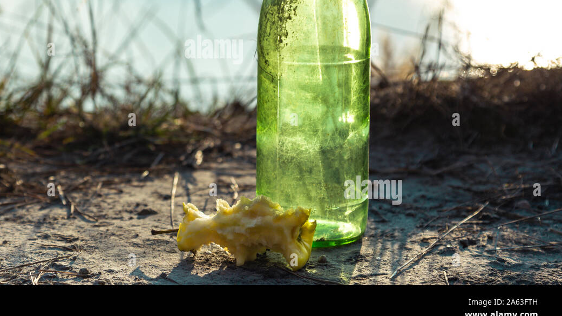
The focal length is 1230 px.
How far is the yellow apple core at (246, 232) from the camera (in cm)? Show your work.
Opposite edges: (179, 224), (314, 235)
Actual span ≈ 8.0 cm
Span in pixels = sqrt((314 - 179)^2 + (235 - 224)^2) = 135 px
Depth = focal length * actual span / span in pixels = 1230 * 8.0 / 135 = 72.9 cm
